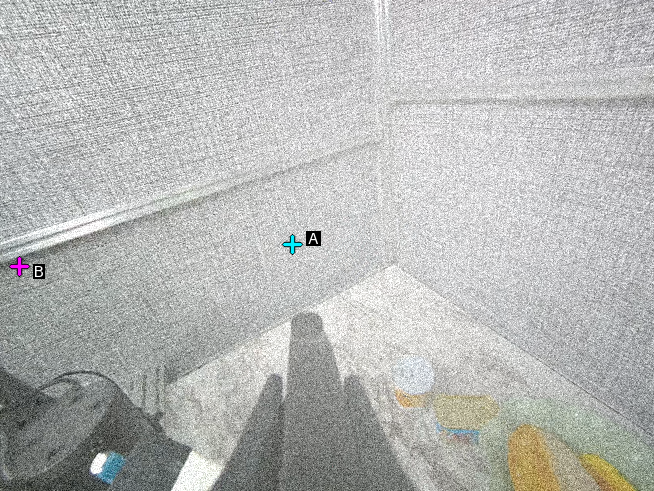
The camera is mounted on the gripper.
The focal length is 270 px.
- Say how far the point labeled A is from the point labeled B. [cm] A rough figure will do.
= 55
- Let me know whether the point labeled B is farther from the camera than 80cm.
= no
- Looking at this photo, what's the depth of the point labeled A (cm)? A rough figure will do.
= 76
